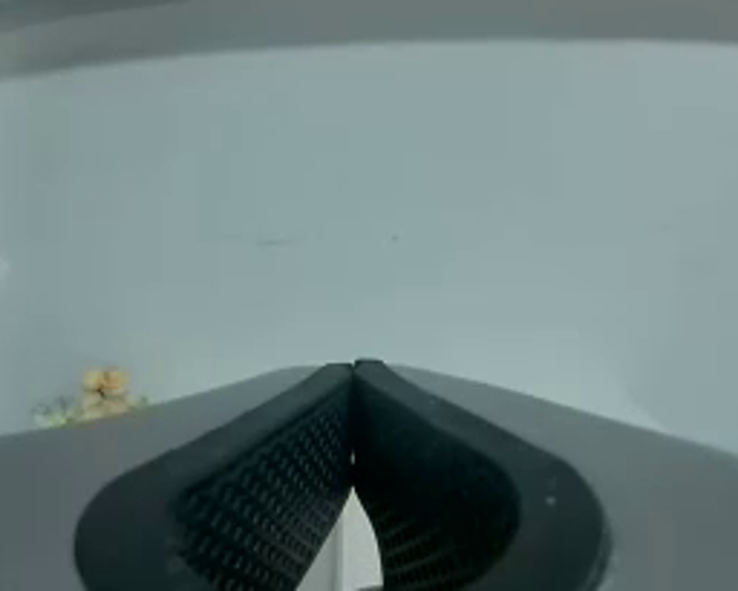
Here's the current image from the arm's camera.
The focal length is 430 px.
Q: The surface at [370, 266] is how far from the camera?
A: 60.7 centimetres.
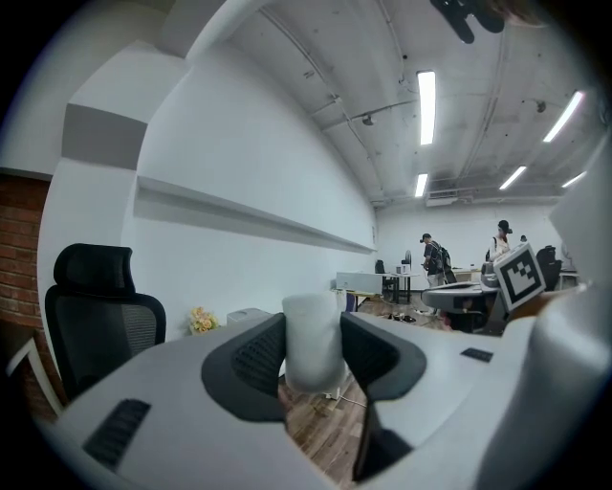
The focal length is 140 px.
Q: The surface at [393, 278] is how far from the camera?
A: 370.5 centimetres.
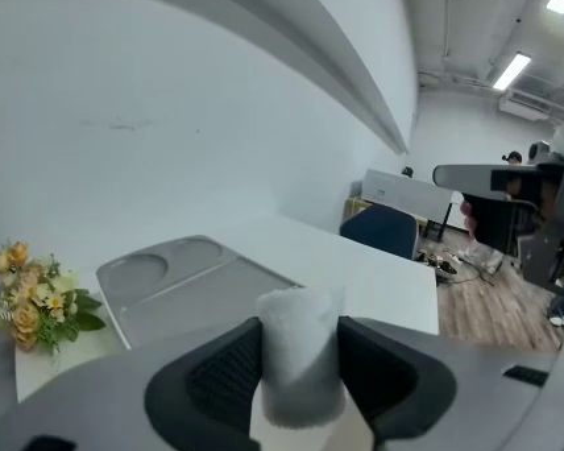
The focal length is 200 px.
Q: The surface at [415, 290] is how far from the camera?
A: 39.9 centimetres.
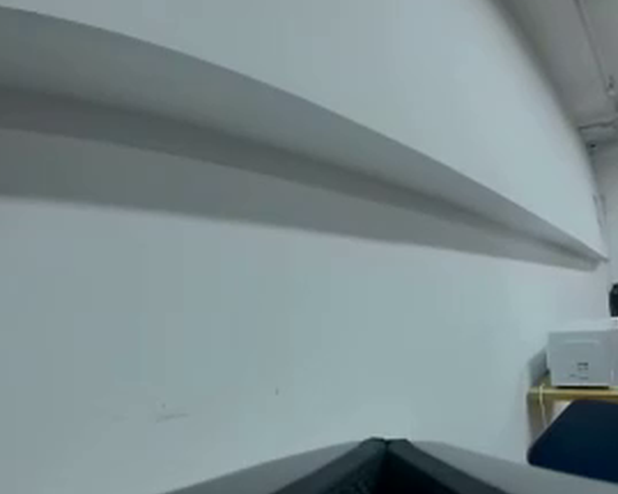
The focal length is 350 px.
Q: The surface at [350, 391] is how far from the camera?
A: 64.1 centimetres.
